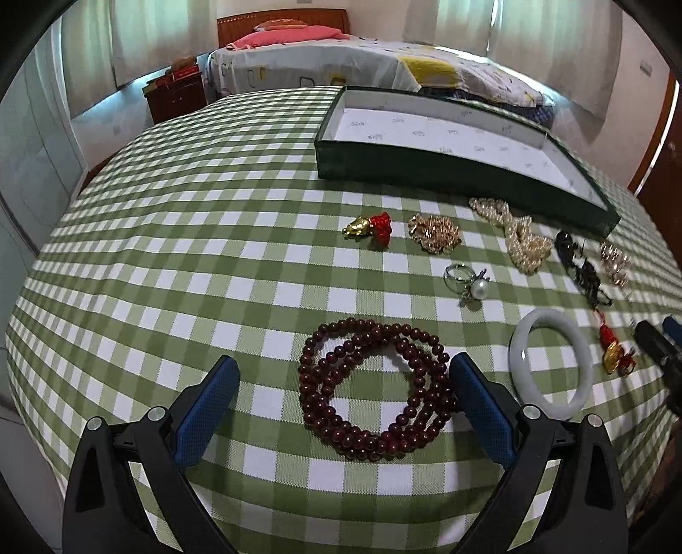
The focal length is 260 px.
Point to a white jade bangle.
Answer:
(552, 366)

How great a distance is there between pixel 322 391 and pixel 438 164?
0.558ft

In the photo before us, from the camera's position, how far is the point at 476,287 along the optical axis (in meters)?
0.128

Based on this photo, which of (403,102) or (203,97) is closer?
(403,102)

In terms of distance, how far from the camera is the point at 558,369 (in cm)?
11.0

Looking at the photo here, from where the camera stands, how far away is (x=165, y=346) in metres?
0.117

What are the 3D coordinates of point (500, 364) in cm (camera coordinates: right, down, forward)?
(8.2, 4.2, 11.5)

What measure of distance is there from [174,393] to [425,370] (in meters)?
0.124

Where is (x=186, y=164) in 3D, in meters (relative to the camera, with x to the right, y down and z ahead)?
(-0.175, -0.133, 0.228)

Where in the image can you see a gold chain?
(434, 234)

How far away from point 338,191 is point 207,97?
7.573 feet

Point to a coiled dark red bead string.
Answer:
(375, 390)

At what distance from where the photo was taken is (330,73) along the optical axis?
0.608 meters

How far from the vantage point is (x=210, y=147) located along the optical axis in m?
0.248

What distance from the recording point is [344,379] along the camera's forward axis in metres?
0.113

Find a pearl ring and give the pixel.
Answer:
(466,281)

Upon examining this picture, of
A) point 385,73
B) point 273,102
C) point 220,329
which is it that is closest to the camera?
point 220,329

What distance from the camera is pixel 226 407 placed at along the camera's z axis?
94 millimetres

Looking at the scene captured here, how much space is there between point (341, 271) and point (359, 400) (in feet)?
0.234

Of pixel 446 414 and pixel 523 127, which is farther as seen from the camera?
pixel 523 127

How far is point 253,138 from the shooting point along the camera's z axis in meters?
0.255
